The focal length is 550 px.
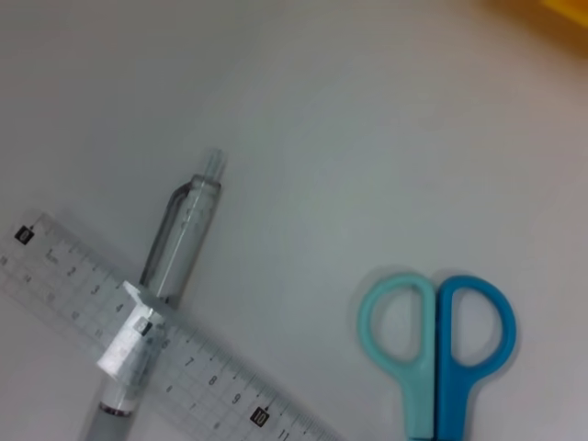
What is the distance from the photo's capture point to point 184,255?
0.19 metres

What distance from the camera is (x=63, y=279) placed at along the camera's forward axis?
0.20 m

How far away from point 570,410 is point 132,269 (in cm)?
15.7

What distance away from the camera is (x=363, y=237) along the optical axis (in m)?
0.20

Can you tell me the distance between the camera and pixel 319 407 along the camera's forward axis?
191 millimetres

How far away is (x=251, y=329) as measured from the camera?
0.20 meters

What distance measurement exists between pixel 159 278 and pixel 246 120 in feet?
0.21

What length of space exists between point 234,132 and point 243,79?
0.82 inches

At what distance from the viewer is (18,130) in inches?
8.23

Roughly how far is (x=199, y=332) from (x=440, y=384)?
0.277 feet

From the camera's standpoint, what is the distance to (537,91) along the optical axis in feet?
0.67

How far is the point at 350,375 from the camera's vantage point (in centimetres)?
19.2

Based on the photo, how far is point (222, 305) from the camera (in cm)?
19.7

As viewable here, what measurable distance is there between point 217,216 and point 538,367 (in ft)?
0.40

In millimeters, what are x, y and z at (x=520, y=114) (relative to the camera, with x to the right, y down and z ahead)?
(80, -39, 203)

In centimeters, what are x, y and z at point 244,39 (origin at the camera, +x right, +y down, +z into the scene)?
(-2.1, -6.9, 21.1)

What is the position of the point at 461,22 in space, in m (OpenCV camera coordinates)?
(0.060, -0.074, 0.209)
